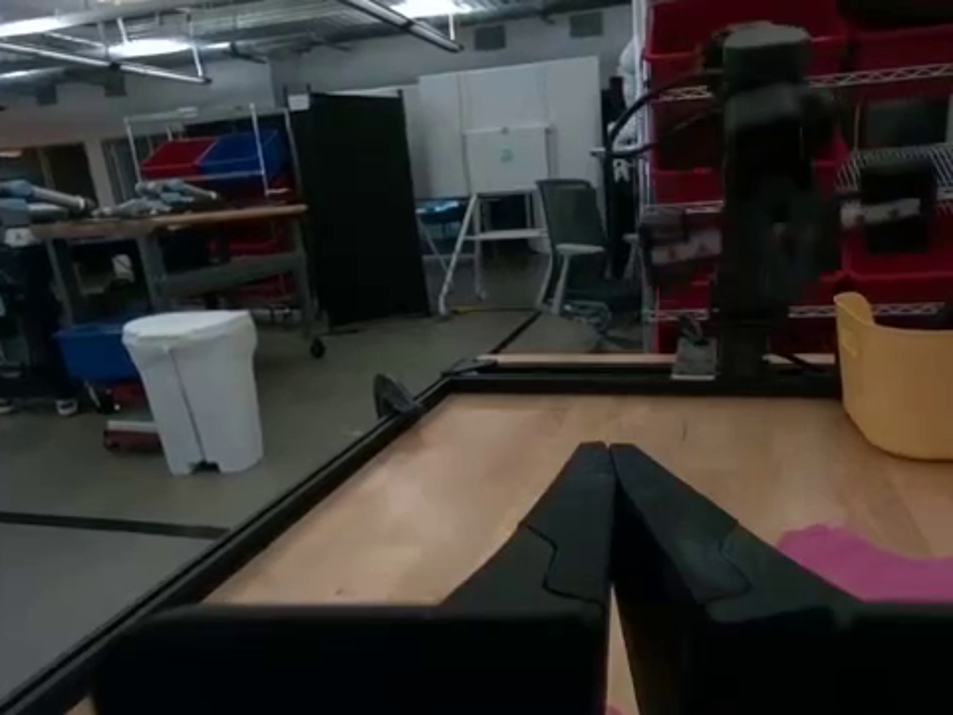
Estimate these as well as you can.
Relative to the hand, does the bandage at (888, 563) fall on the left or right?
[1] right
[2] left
[1]
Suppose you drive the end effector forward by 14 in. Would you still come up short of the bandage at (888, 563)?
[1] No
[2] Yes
[1]
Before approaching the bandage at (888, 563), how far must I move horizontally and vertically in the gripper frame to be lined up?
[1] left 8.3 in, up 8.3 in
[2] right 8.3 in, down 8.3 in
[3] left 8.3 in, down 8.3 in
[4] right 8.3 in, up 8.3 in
[2]
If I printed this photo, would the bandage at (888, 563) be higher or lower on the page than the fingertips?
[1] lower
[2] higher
[1]
